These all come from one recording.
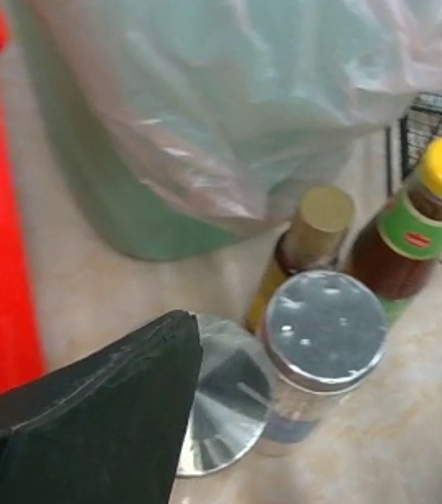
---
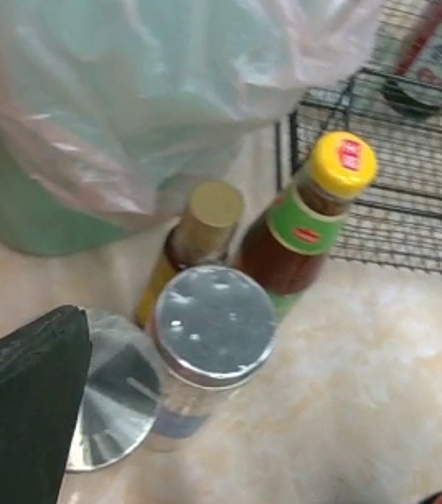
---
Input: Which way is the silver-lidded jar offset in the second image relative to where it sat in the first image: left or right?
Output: left
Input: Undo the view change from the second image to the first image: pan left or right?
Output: right
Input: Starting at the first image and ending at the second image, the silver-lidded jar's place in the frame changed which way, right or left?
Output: left
